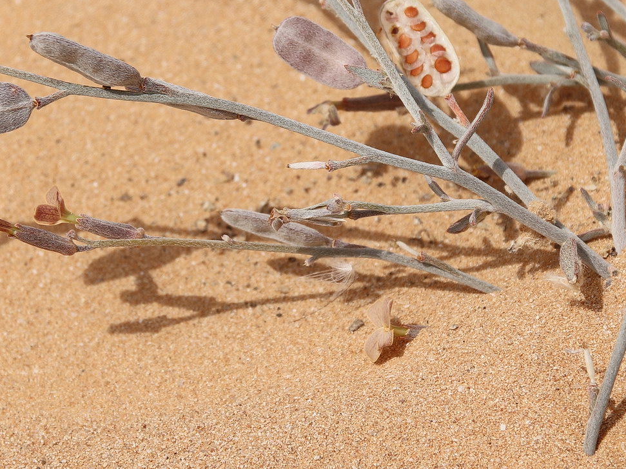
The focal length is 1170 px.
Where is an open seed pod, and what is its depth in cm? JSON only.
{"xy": [419, 46], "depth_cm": 16.6}
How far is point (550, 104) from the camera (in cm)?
19.2
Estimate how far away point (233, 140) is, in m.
0.202
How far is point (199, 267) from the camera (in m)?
0.188
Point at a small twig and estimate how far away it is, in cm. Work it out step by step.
Location: (311, 252)
Edges: (83, 241), (498, 288)
Size in the image = √((498 − 83)² + (288 − 241)²) = 418 px
Real size ≈ 5.8 cm
Depth = focal length × real size ÷ size in the image = 1170 × 5.8 ÷ 418 = 16.2 cm
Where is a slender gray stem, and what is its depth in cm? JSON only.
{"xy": [296, 127], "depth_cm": 14.4}
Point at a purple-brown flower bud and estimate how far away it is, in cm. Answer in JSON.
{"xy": [108, 228], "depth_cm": 15.2}
